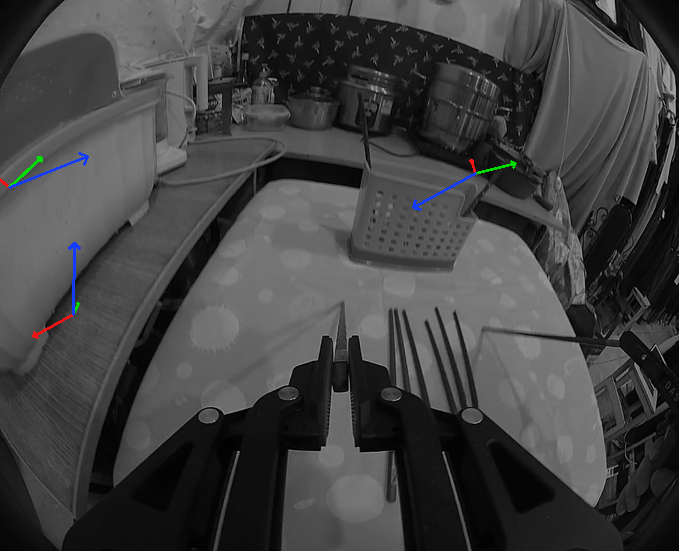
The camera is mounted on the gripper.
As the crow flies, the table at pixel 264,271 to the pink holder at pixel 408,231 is 0.211 meters.
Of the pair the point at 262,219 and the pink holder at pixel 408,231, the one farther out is the point at 262,219.
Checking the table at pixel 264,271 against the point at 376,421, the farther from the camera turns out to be the table at pixel 264,271.
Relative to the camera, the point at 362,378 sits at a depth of 0.085 meters.
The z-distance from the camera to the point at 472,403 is 0.255 meters.
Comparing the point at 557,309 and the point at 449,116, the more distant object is the point at 449,116.
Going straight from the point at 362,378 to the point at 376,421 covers 0.020 meters.
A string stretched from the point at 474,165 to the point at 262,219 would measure 0.795 meters.
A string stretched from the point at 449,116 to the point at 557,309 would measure 0.680 meters.
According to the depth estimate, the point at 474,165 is 0.810 meters from the camera.
